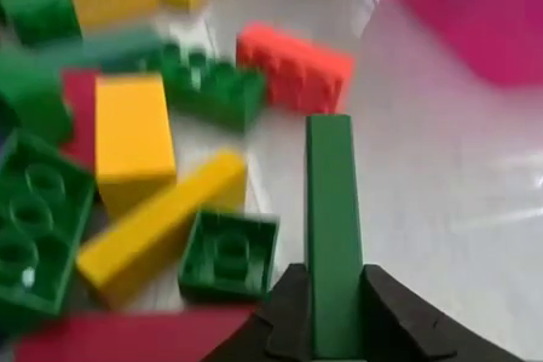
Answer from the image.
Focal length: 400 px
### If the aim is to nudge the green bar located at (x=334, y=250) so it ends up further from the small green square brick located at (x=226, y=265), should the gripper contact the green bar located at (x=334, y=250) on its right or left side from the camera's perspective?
left

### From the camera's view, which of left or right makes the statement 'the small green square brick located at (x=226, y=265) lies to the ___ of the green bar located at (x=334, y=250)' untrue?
right

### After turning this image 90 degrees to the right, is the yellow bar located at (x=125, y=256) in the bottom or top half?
top

